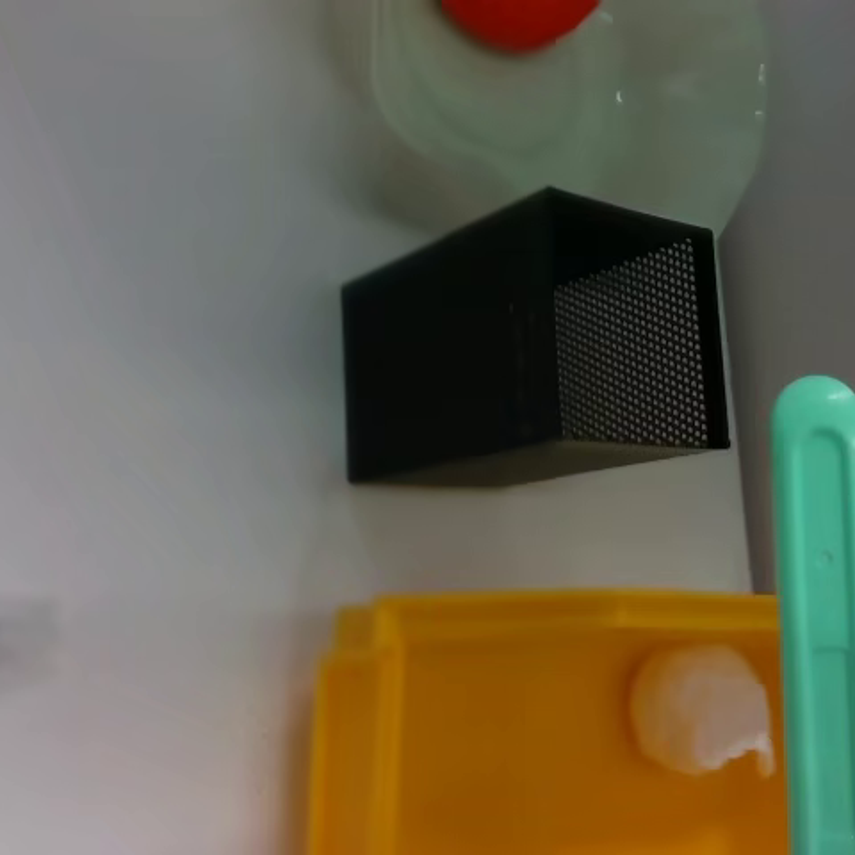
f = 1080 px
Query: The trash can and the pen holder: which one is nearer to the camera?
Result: pen holder
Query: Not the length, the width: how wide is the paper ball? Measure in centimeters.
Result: 5.6
